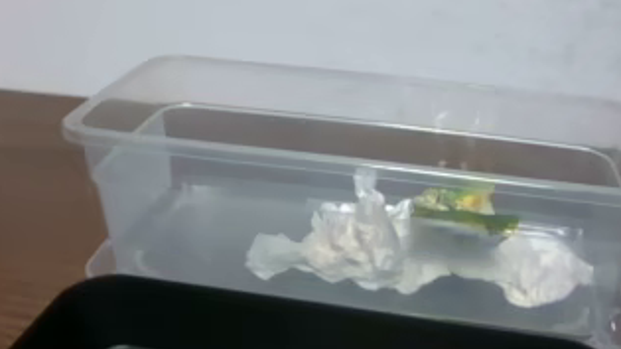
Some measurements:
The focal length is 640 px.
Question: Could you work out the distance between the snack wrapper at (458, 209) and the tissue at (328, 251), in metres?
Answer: 0.081 m

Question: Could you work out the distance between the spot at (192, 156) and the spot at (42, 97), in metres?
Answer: 0.411 m

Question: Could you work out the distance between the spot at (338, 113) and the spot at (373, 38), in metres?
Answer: 0.183 m

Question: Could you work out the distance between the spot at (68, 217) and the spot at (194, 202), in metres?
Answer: 0.157 m

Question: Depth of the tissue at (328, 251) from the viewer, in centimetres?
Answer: 36.4 cm

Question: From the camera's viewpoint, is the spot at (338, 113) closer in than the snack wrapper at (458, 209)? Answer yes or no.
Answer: no

